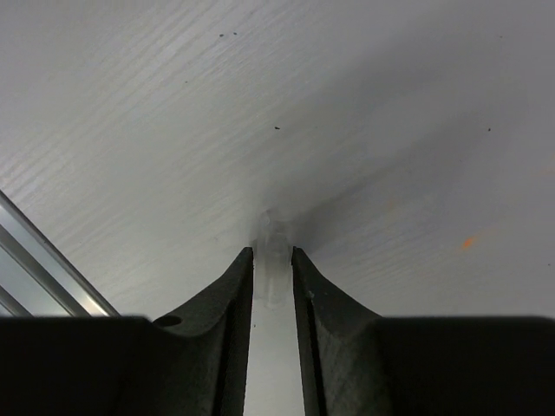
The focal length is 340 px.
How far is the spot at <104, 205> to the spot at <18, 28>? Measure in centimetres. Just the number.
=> 7.3
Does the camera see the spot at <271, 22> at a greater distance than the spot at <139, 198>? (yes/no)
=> no
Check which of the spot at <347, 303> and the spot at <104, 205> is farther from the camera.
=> spot at <104, 205>
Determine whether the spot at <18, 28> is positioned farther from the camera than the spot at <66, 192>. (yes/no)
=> no
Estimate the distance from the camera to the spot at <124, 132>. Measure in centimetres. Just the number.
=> 13.6
